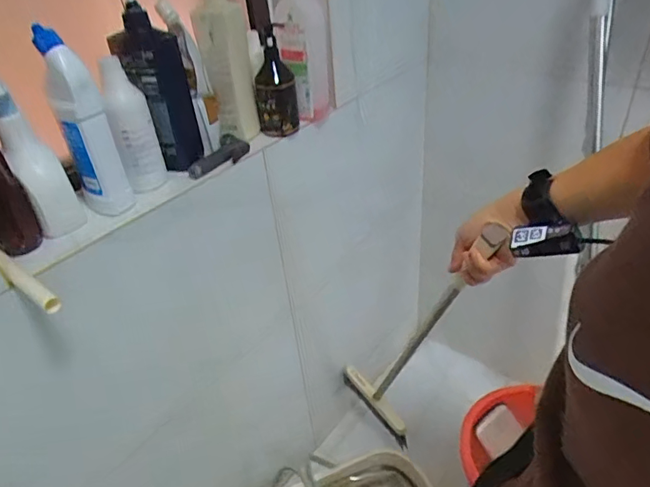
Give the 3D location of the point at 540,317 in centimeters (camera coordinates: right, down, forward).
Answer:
(70.6, 24.3, 162.1)

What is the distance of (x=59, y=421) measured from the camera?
96.8 cm

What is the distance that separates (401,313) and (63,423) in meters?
0.937

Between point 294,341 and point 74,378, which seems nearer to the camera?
point 74,378

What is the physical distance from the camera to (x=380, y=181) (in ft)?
4.236

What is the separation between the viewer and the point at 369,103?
3.662ft

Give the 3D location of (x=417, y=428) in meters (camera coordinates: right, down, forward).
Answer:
(0.269, 0.537, 1.433)

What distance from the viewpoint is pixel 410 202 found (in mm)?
1399

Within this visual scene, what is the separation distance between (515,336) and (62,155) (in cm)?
142.5

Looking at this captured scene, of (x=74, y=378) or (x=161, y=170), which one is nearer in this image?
(x=161, y=170)

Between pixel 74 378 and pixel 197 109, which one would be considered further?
pixel 74 378

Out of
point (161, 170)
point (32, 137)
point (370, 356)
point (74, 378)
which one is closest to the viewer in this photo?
point (32, 137)

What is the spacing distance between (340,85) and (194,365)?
0.689m

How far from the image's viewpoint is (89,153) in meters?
0.669

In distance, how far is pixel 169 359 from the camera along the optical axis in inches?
42.08

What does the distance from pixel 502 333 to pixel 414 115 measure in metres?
0.798

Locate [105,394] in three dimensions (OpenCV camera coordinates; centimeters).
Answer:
(-44.5, 30.6, 100.2)

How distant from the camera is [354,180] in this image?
120.8cm

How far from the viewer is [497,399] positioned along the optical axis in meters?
1.135

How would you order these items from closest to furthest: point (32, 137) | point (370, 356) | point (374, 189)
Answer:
point (32, 137) → point (374, 189) → point (370, 356)

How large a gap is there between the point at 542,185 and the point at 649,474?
1.382ft

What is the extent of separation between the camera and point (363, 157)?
1.199 metres

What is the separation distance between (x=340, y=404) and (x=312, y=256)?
49.5cm
